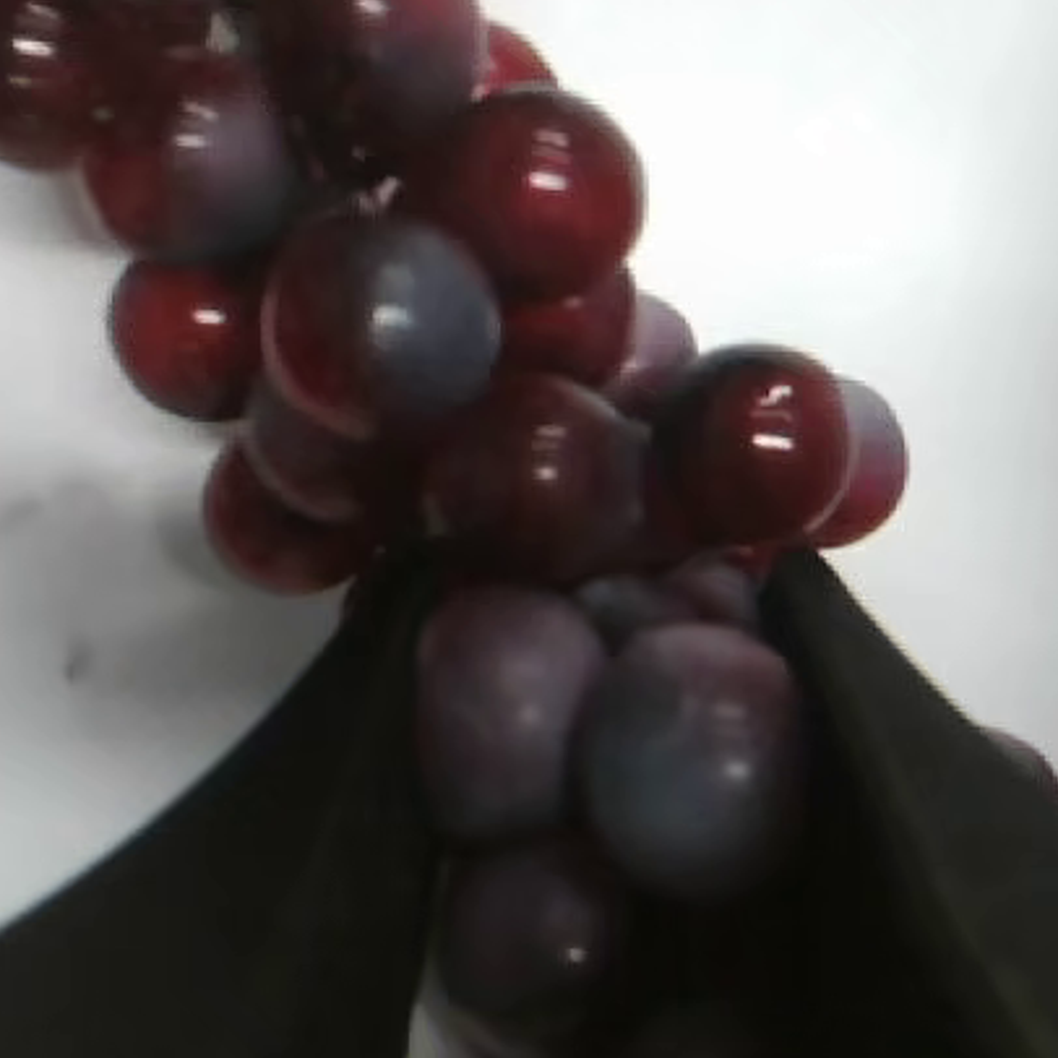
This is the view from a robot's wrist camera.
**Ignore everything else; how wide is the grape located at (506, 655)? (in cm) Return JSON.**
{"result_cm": 1.2}

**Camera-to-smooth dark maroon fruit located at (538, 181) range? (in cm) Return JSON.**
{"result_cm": 9.6}

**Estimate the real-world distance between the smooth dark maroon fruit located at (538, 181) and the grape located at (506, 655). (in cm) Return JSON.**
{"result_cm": 3.5}

